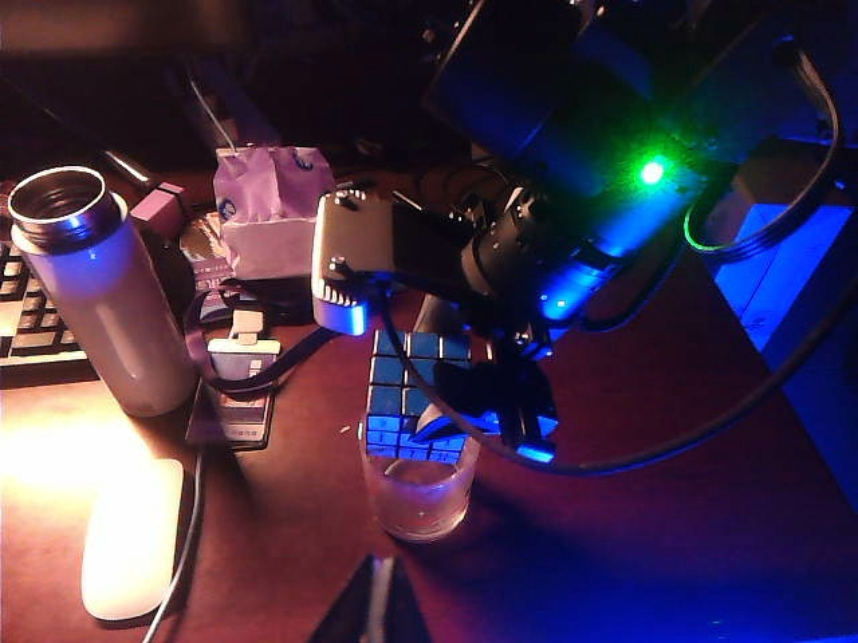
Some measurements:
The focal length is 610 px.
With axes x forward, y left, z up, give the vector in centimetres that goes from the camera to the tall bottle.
(36.1, 21.5, 5.2)
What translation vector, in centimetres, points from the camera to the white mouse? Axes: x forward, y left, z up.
(41.0, 20.8, -15.4)
